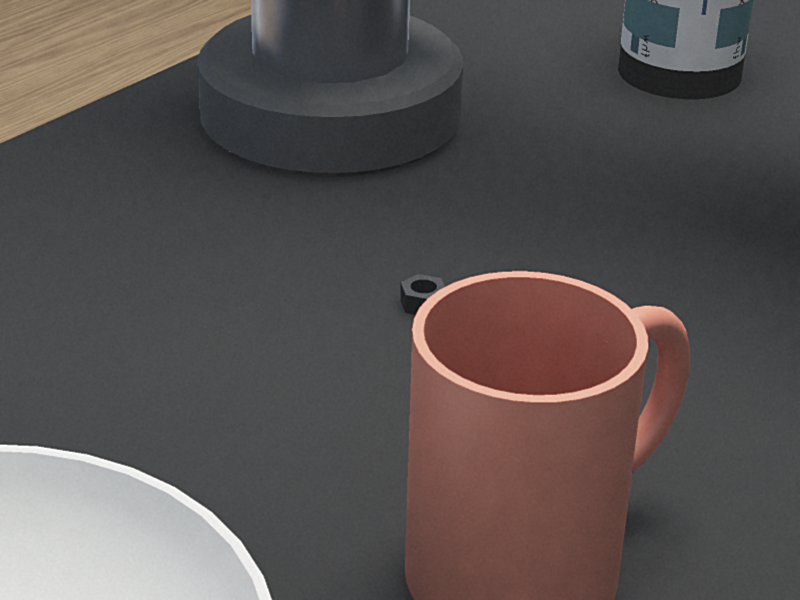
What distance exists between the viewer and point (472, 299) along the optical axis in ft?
1.542

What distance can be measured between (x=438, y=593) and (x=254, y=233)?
9.35 inches

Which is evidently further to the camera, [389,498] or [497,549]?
[389,498]

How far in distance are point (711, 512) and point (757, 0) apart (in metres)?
0.453

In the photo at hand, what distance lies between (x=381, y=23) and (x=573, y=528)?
12.60 inches

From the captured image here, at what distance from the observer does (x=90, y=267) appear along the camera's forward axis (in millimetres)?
638

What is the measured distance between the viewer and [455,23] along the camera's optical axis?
0.856 meters

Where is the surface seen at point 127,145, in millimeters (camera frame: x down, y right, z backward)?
(-70, -124, -728)

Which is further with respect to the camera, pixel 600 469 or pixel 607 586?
pixel 607 586

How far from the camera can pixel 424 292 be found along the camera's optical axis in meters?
0.623

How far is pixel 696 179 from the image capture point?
0.712 meters

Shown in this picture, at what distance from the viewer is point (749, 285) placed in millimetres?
637

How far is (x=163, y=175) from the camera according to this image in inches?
27.72

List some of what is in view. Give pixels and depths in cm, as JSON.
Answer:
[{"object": "mug", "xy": [530, 457], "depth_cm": 42.8}]

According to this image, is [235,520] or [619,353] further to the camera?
[235,520]

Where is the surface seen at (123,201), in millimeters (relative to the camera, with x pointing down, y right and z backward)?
(-42, -118, -684)

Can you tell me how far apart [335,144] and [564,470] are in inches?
11.60

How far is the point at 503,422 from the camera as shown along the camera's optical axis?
0.423 metres
